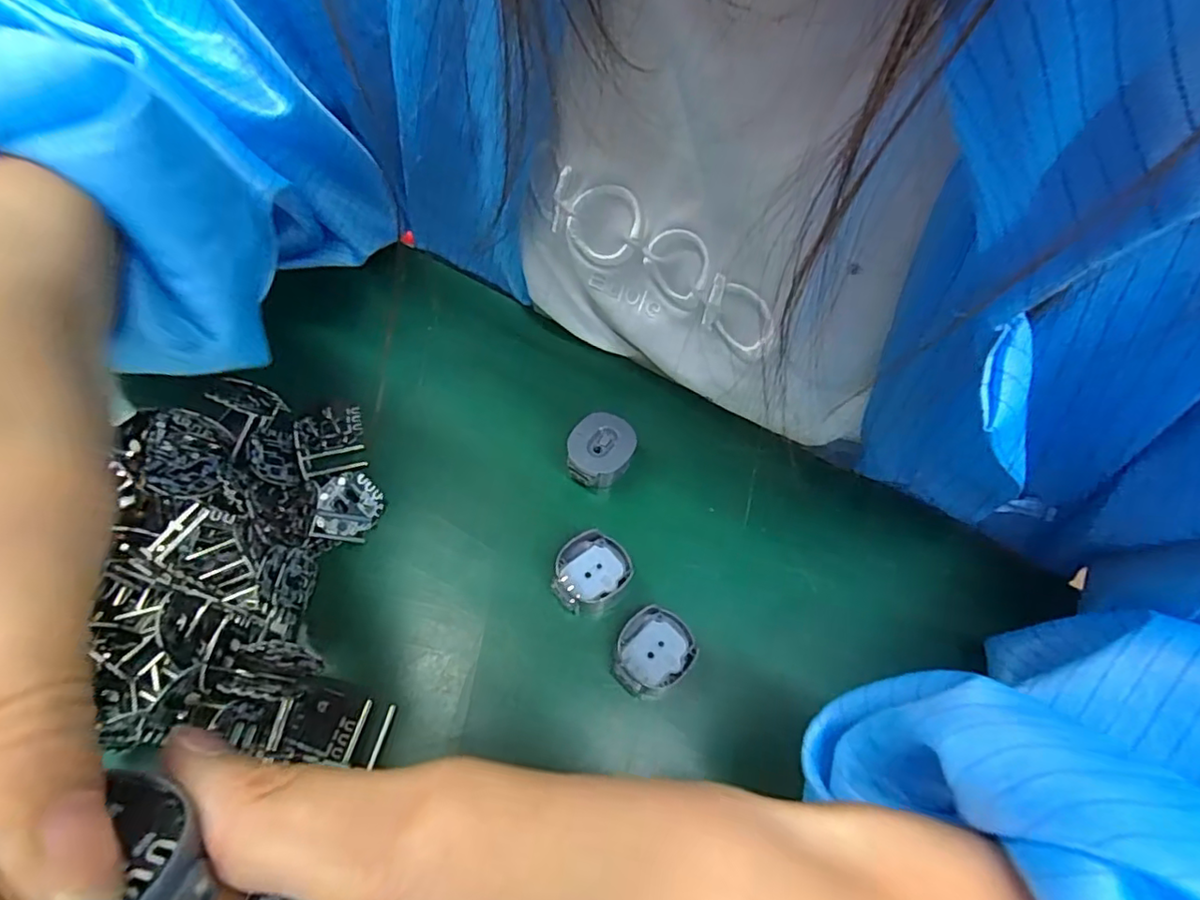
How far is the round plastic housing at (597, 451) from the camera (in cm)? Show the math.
Endpoints: (601, 411), (601, 488)
Actual size ≈ 3.1 cm
Apparent size = 488 - 411 = 77 px
Focal length ≈ 580 px
Distance = focal length · actual size / apparent size = 580 · 3.1 / 77 = 23.4 cm
